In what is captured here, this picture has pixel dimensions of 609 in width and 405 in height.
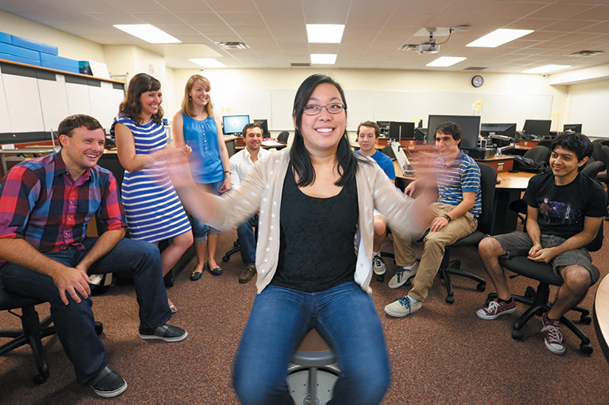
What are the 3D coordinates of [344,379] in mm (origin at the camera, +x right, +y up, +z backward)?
(118, -518, -988)

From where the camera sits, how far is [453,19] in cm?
512

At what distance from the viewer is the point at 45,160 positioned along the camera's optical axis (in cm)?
164

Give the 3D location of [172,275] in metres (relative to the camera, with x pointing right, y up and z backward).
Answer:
(-1.07, -0.60, -2.74)

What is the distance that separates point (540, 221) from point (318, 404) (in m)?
1.81

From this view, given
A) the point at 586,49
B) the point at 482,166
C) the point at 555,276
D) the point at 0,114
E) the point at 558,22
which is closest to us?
the point at 555,276

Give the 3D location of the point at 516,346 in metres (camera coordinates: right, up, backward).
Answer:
(1.22, -0.84, -1.95)

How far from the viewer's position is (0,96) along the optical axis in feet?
12.6

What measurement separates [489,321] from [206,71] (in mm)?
10126

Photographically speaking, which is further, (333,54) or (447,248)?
(333,54)

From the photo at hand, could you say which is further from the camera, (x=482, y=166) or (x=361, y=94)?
(x=361, y=94)

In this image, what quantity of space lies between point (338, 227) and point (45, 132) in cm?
512

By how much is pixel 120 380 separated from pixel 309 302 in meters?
1.10

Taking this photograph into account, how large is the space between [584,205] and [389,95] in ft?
29.9

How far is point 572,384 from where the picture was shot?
65.1 inches

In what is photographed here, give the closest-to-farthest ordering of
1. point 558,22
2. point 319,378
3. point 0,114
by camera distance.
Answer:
1. point 319,378
2. point 0,114
3. point 558,22

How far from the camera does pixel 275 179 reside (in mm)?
1265

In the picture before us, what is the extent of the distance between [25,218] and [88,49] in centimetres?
654

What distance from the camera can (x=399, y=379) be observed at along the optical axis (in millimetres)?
1690

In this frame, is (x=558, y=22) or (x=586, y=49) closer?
(x=558, y=22)

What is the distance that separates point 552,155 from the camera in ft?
6.64

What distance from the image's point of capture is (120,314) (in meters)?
2.26

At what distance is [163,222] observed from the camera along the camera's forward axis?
7.12ft
